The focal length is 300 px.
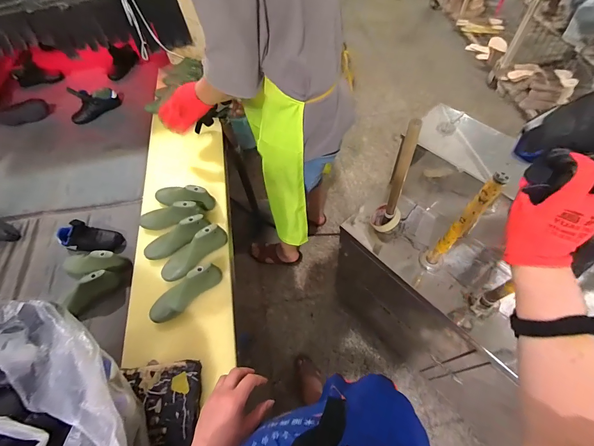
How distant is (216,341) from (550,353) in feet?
2.074

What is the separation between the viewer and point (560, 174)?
32.1cm

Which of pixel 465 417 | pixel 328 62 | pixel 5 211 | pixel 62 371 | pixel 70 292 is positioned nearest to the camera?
pixel 62 371

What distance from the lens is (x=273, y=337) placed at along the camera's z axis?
1435 millimetres

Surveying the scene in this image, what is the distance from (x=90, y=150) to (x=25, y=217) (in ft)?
1.362

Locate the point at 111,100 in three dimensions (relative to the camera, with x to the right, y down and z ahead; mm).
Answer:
(-779, -513, 1252)

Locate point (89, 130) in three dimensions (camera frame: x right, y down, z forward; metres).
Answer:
(-0.893, -0.397, 1.283)

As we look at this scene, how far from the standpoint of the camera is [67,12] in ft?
3.422

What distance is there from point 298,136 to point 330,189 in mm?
1101

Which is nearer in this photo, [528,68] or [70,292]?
[70,292]

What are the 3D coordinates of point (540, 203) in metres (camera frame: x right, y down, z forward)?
(0.276, -0.022, 0.337)

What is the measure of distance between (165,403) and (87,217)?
0.732 metres

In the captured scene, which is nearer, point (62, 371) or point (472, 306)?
point (62, 371)

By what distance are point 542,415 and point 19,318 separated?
2.510ft

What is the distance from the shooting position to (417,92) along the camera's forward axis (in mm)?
2246

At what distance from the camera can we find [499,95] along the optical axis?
205.6cm

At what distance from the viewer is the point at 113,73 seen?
132.4 centimetres

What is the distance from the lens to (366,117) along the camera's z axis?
6.754ft

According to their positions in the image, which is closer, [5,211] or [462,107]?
[5,211]

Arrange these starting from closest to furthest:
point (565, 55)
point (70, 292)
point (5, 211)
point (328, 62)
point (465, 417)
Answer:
1. point (328, 62)
2. point (70, 292)
3. point (5, 211)
4. point (465, 417)
5. point (565, 55)

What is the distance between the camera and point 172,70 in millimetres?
1199

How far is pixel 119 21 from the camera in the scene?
117.1cm

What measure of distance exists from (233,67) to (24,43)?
1.049 metres
